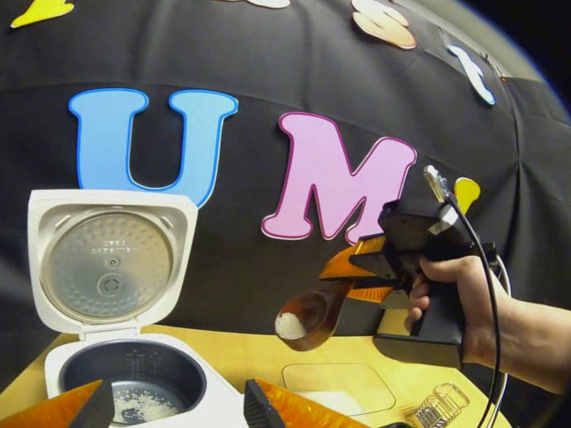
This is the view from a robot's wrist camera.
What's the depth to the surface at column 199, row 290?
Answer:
60.4 centimetres.
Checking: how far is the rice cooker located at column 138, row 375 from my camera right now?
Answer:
35.3 centimetres.
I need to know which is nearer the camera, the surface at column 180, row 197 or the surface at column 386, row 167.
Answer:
The surface at column 180, row 197.
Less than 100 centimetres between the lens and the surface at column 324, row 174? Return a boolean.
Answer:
True
